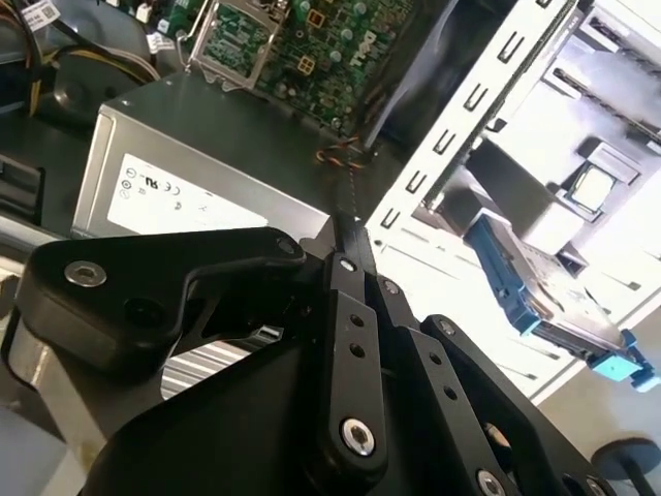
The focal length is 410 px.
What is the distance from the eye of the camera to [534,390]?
52.3cm

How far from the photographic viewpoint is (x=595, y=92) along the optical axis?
324mm

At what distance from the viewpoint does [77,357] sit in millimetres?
67

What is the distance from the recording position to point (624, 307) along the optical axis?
45.1 centimetres

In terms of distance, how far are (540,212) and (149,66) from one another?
0.965 feet

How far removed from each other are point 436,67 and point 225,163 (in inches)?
4.35

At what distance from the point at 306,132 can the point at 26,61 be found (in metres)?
0.196

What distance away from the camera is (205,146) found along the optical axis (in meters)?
0.210

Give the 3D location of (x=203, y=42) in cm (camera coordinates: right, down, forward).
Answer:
(-8.9, -14.5, 28.7)

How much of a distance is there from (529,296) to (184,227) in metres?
0.224

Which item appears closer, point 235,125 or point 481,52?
point 481,52

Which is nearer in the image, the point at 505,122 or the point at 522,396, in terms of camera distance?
the point at 522,396

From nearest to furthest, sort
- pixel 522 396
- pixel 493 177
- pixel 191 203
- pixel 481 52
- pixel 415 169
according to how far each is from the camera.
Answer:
pixel 522 396, pixel 481 52, pixel 415 169, pixel 191 203, pixel 493 177

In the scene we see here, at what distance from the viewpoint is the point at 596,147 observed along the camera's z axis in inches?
13.28

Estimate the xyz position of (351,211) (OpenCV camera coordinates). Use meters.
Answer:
(0.013, -0.021, 0.236)

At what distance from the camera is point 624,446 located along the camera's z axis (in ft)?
6.385

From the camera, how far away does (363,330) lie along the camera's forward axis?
8.9 centimetres

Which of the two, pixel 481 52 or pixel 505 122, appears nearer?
pixel 481 52

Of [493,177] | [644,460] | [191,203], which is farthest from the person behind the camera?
[644,460]

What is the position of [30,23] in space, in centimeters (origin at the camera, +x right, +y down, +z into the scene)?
(-20.2, -15.1, 27.3)

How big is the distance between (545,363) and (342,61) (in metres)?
0.426

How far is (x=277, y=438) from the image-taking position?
64 mm

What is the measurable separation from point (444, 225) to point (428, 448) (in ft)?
1.128
